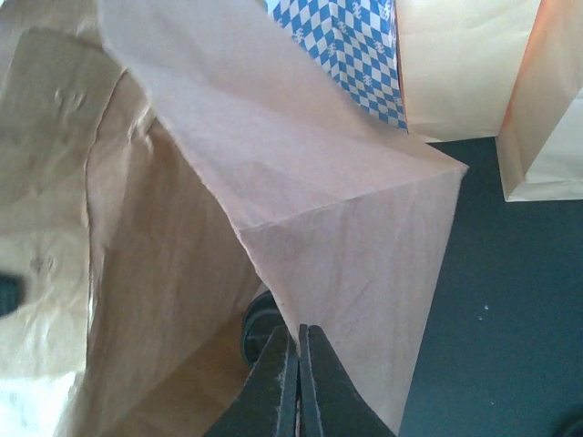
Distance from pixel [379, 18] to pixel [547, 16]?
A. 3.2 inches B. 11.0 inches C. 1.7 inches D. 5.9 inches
D

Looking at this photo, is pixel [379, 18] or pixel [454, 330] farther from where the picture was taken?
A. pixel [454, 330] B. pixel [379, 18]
A

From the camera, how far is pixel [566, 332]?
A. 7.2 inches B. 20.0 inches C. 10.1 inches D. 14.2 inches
D

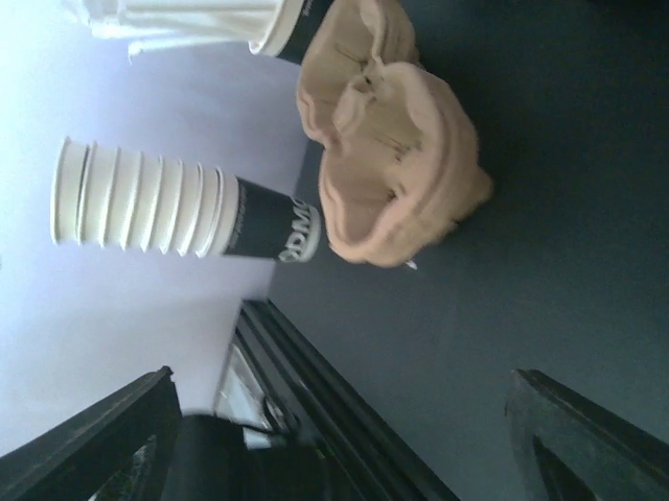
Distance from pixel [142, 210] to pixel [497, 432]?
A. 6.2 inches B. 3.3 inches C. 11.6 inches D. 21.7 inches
C

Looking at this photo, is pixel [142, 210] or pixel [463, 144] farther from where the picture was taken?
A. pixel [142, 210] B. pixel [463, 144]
A

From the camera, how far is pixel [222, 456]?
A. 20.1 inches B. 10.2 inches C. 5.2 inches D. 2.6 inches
B

